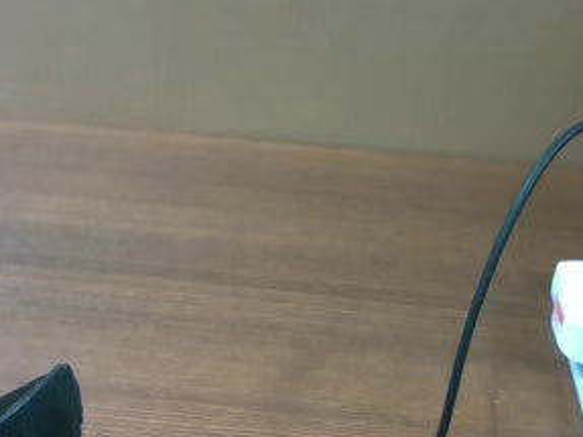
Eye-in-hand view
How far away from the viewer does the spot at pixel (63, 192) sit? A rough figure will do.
approx. 0.55m

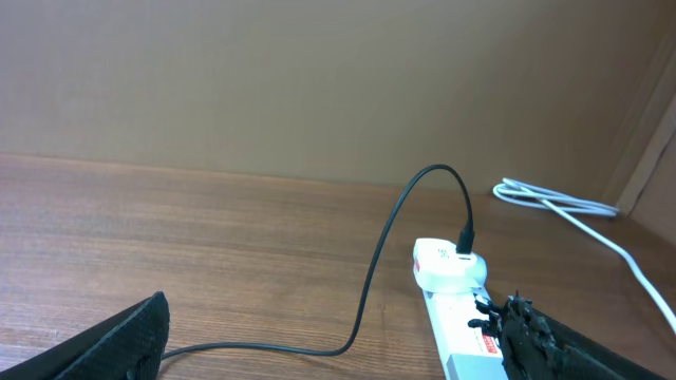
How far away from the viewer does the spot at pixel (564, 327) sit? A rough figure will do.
approx. 0.07m

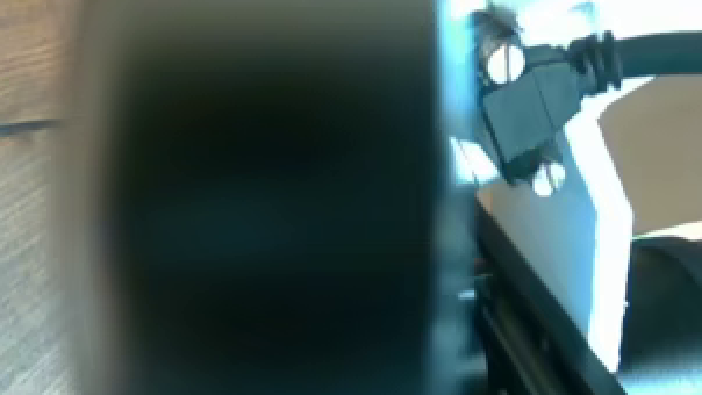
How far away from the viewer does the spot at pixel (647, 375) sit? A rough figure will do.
approx. 0.14m

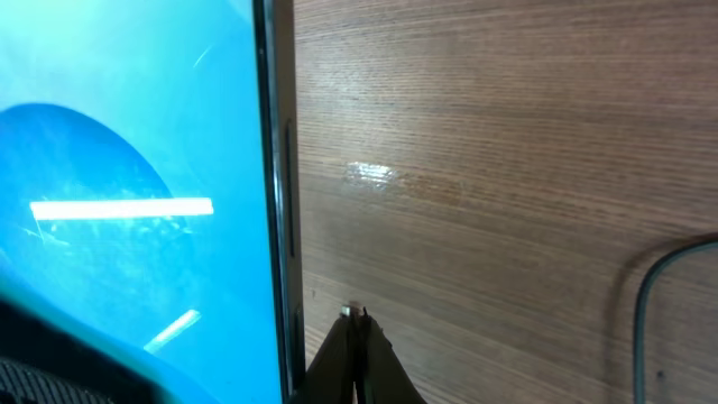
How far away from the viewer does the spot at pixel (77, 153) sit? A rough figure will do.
approx. 0.09m

